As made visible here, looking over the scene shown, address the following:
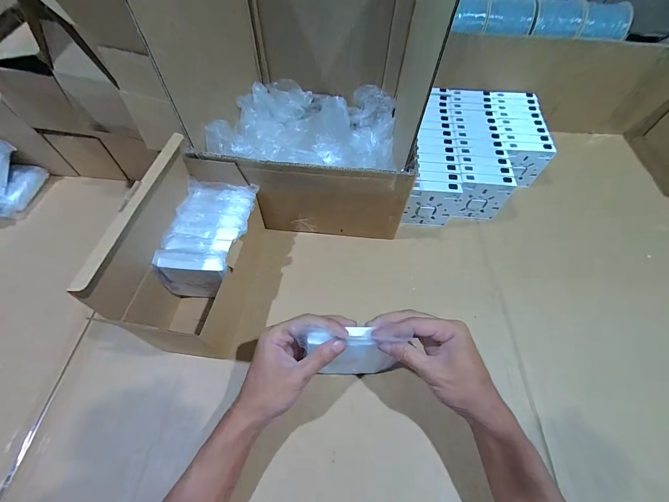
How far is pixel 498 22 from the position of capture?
2.12 metres

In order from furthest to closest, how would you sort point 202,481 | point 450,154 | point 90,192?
point 90,192 > point 450,154 > point 202,481

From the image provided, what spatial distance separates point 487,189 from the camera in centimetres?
48.0

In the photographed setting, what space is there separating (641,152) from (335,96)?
0.69m

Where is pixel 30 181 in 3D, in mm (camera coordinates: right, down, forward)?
(-547, -125, 538)

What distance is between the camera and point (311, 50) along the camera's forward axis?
552 millimetres

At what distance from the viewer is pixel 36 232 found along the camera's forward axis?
0.51m

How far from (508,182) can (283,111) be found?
16.44 inches

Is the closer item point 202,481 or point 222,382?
point 202,481

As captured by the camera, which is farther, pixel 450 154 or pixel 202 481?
pixel 450 154

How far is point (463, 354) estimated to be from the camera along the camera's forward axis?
29.7cm

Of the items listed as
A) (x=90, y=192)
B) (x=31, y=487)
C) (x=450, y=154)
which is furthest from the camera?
(x=90, y=192)

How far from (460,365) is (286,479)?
228mm

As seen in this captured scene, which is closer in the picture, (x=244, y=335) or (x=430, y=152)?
(x=244, y=335)

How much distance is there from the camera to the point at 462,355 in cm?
29.6

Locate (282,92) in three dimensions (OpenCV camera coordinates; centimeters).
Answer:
(-10.1, -30.9, 58.2)

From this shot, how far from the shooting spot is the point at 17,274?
479mm

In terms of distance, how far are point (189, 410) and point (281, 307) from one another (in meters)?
0.17

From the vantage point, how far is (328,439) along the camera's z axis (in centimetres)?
35.1

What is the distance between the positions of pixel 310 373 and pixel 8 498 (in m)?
0.34

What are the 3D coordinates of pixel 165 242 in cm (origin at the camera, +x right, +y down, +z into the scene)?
(-21.5, -1.1, 38.1)

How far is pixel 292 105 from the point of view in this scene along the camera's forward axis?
579 millimetres

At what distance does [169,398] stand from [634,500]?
0.55 m
